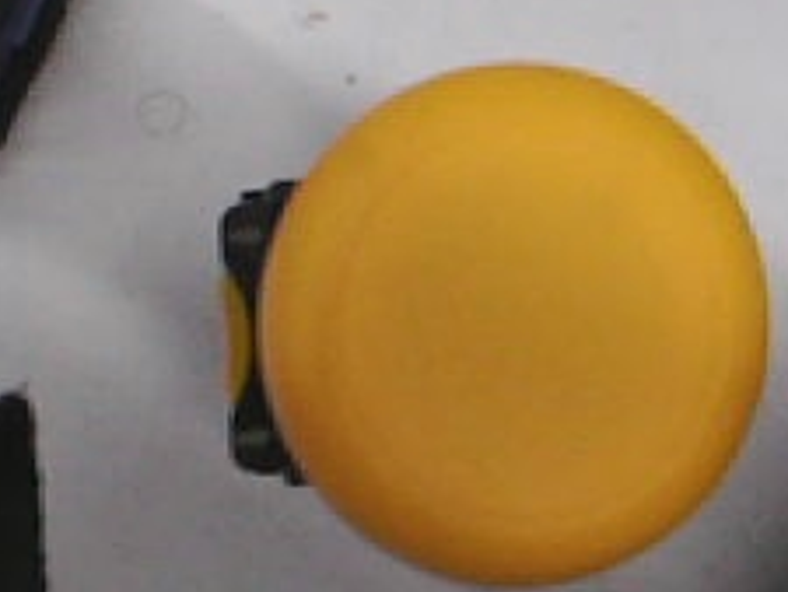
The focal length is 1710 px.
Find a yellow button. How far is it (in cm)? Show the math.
Position in the image: (513, 285)
Edge pixels: (511, 68), (511, 583)
Size in the image = 583 - 68 = 515 px
Physical size ≈ 3.8 cm
Distance = focal length × physical size / size in the image = 1710 × 3.8 / 515 = 12.6 cm
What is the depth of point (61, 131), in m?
0.19
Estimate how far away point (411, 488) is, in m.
0.12
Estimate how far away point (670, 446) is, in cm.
12.8
